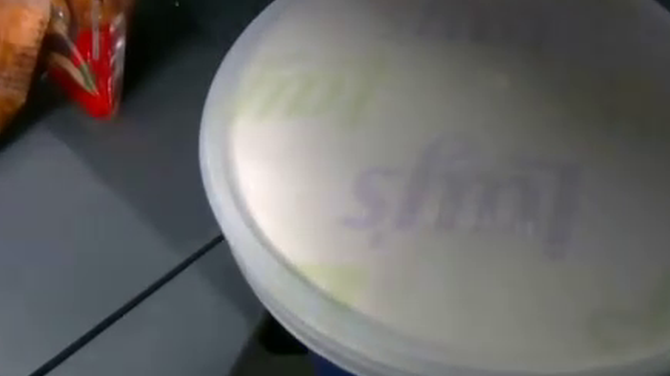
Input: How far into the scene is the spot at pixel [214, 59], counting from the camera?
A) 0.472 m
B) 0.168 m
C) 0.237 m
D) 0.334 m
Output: A
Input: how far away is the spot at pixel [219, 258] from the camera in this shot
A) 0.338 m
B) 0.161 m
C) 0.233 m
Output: A
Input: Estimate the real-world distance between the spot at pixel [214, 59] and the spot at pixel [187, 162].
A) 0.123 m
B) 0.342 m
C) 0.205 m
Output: A
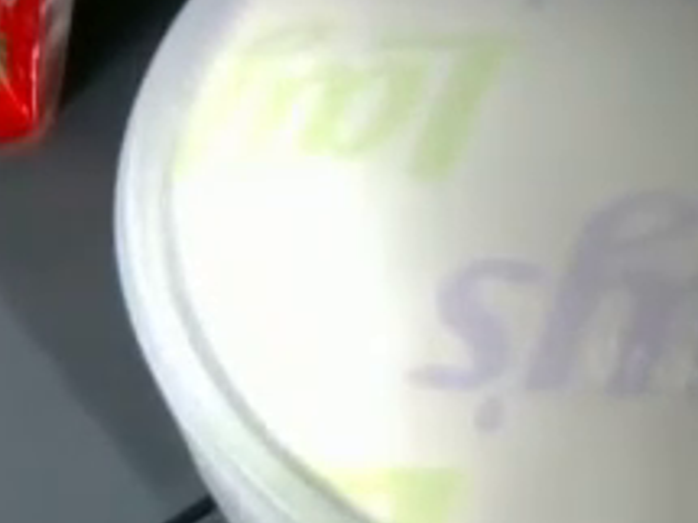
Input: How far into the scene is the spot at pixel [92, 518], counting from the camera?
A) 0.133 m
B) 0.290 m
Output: B
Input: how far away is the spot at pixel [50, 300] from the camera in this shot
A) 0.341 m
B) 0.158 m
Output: A
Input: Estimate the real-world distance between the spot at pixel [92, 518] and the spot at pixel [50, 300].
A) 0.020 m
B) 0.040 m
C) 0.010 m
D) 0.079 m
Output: D
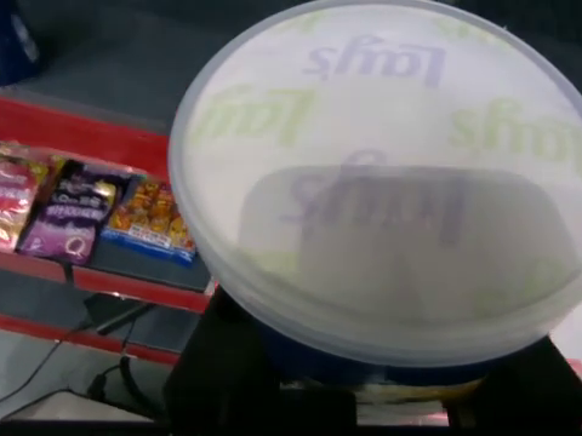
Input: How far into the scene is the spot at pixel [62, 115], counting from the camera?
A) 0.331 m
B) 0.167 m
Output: A
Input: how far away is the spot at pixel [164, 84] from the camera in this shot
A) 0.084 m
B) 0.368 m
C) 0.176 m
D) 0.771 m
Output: B
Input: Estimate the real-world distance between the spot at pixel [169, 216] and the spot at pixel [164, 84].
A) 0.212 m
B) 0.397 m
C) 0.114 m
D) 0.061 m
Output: B
